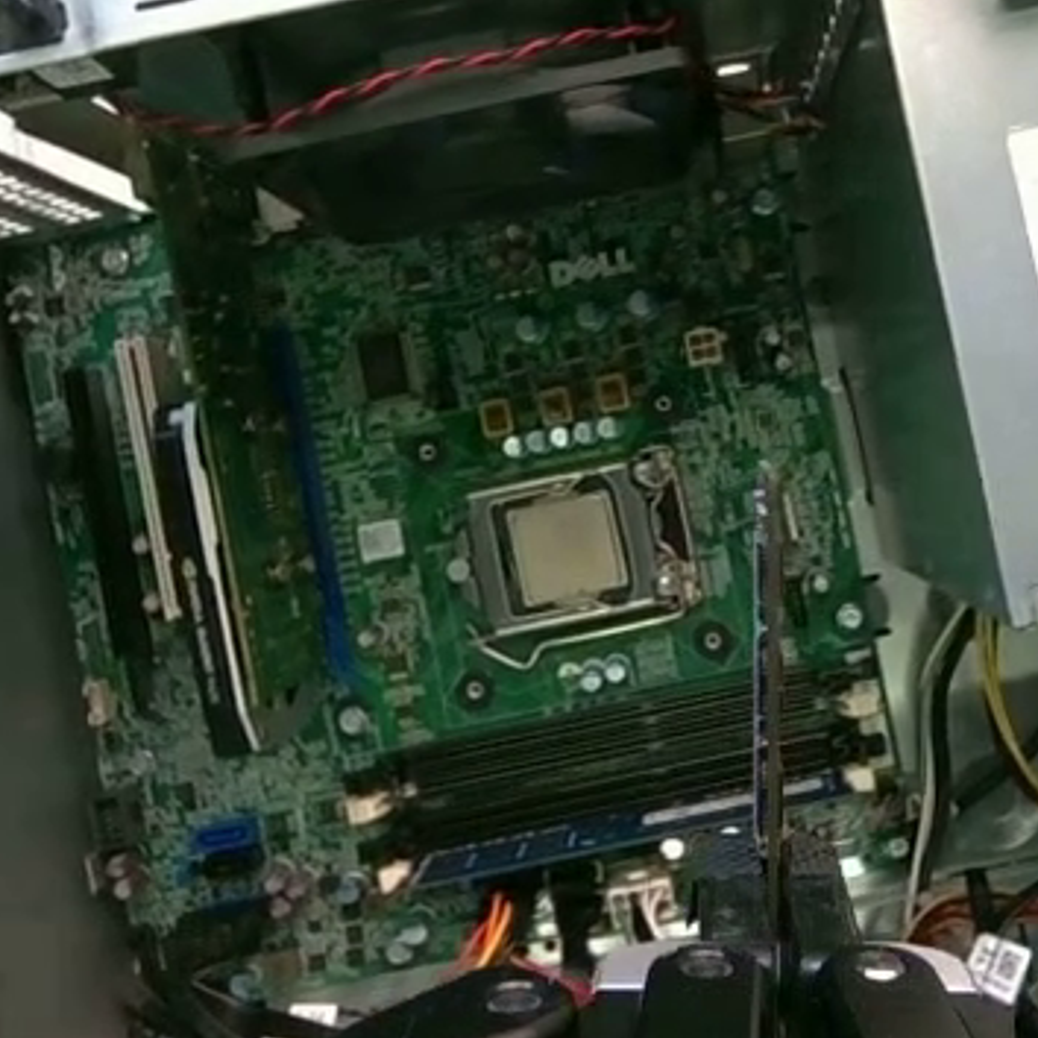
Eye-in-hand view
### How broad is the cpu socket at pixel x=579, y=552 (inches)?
~2.6 in

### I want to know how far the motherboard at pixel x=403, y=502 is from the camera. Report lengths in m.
~0.360 m

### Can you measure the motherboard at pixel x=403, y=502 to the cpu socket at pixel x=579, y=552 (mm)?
~57 mm

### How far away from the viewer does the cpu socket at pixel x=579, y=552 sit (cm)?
~35.5 cm

